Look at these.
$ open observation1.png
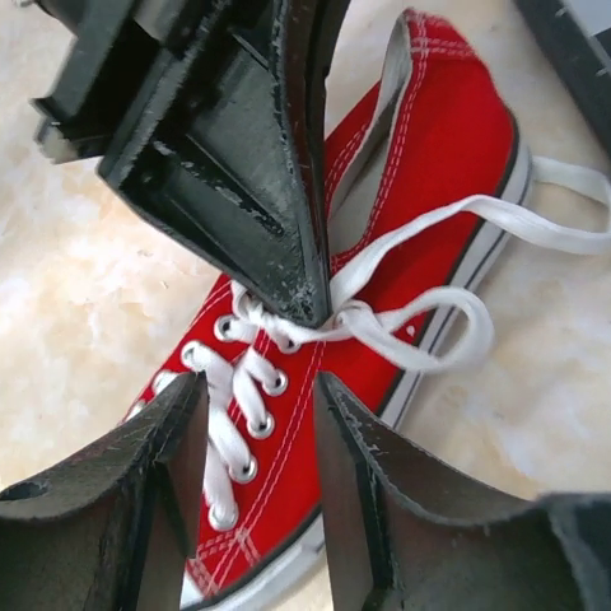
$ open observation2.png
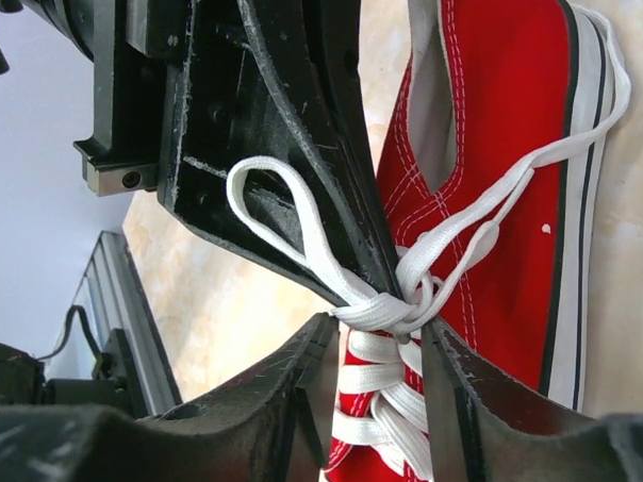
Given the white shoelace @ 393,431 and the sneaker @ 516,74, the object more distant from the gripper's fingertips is the sneaker.
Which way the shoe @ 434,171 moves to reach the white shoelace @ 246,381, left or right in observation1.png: left.
